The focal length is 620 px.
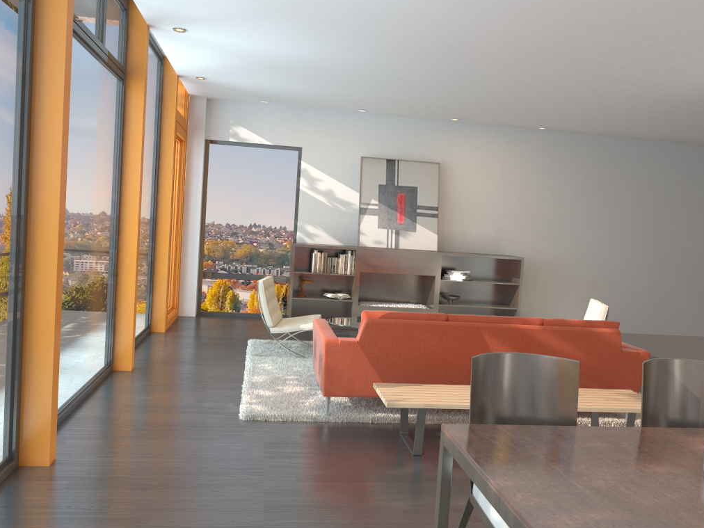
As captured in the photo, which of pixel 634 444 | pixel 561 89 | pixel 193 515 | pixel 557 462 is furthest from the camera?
pixel 561 89

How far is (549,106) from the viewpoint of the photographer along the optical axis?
310 inches

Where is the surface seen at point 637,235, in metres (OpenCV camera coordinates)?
(4.63, -0.46, 10.00)

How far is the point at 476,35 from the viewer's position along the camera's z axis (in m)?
5.21

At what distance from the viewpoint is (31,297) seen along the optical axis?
11.3 feet

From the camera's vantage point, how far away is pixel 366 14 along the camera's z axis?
4870mm

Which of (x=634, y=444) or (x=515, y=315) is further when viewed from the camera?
(x=515, y=315)

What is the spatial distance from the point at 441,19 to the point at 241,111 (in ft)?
15.4

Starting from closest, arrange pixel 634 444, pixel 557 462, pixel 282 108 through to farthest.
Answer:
pixel 557 462, pixel 634 444, pixel 282 108

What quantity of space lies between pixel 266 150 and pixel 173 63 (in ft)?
7.94

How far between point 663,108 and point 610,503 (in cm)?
698

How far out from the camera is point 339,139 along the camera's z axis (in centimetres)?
920

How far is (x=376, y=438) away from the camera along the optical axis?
4.32 metres

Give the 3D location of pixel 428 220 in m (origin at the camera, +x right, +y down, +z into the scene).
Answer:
(1.15, -0.65, 9.19)

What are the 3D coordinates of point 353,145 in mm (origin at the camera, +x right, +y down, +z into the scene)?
(16, -1774, 9237)

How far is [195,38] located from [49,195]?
3023 mm

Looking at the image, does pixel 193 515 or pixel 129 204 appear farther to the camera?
pixel 129 204

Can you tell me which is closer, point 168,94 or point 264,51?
point 264,51

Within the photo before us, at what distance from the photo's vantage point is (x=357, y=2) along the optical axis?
15.2 feet

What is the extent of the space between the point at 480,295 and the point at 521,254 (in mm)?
956

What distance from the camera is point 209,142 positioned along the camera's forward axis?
29.5 ft

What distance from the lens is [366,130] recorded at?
925 centimetres

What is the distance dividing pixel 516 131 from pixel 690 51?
4.35m
